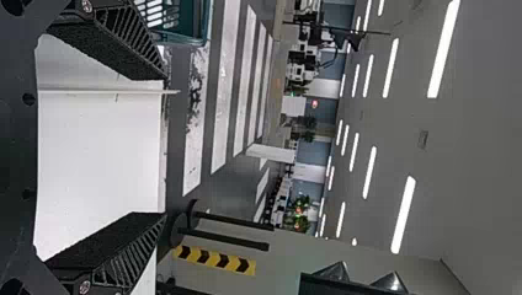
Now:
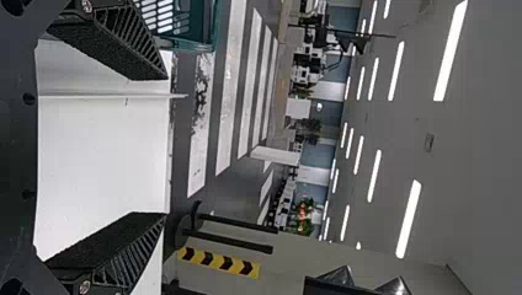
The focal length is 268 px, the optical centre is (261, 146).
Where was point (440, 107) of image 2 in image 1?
[434, 104]
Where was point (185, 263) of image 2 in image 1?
[181, 262]
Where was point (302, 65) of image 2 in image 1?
[297, 63]
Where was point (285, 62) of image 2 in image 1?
[280, 59]
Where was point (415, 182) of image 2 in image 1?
[410, 178]
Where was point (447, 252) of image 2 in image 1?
[441, 247]
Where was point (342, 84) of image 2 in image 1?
[337, 81]
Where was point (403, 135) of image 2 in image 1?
[397, 132]
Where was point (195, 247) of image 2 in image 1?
[190, 245]
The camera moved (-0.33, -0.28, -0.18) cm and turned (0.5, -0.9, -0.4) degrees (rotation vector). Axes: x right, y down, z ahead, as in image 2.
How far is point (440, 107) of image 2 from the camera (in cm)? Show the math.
Match in image 1: (434, 104)
Lens distortion: small
Without the rotation = (434, 104) rotated by (-0.5, 0.9, 0.4) degrees = (440, 107)
Disparity in x = 440 − 440 = 0 px, too small to triangulate
Depth by eye ≈ 354.2 cm
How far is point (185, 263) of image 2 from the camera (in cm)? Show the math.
Match in image 1: (181, 262)
Lens distortion: small
Without the rotation = (181, 262) rotated by (-0.5, 0.9, 0.4) degrees = (184, 264)
Disparity in x = 184 − 185 = -1 px, too small to triangulate
Depth by eye ≈ 251.0 cm
